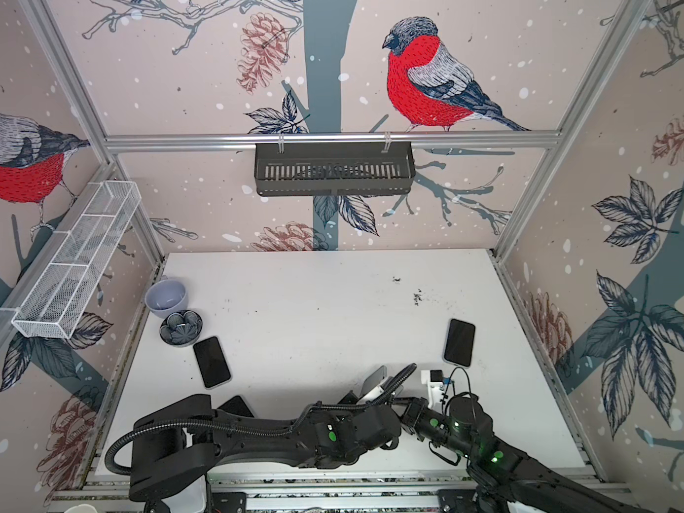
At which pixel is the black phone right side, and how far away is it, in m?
(465, 331), 1.052 m
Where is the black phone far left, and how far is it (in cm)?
(215, 370), 95.8 cm
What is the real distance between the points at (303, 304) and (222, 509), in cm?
57.1
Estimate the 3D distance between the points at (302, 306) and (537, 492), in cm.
71.7
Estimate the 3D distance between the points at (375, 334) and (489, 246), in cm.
58.5
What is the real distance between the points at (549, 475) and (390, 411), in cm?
26.2
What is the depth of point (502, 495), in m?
0.625
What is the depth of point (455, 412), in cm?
64.5
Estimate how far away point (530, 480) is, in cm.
57.8
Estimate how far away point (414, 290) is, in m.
1.149
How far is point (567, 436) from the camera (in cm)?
85.2
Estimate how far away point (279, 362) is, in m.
0.980
